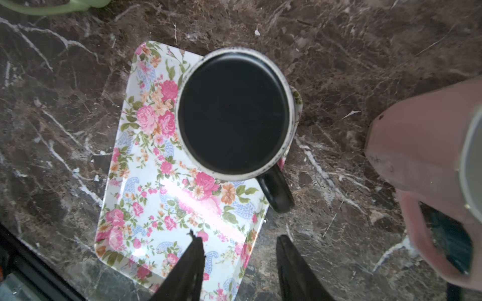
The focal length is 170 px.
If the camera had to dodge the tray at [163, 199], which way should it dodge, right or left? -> Right
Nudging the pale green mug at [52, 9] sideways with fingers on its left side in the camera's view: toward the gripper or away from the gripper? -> Toward the gripper
